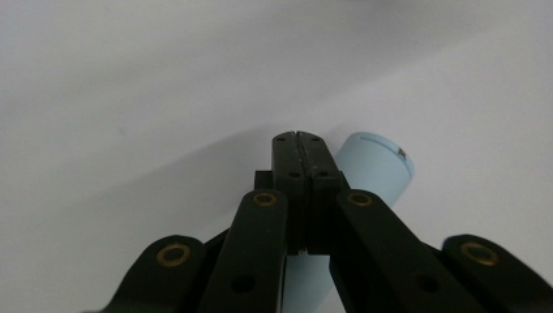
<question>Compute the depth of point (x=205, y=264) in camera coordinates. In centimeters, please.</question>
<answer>approx. 5.7cm</answer>
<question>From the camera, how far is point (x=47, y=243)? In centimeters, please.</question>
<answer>approx. 10.6cm</answer>
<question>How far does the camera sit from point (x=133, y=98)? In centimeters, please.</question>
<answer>approx. 12.0cm</answer>
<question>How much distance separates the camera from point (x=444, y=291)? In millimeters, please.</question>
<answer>approx. 45mm</answer>
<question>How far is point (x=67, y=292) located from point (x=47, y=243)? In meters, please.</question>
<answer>approx. 0.020m</answer>
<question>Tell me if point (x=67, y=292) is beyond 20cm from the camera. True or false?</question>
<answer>false</answer>
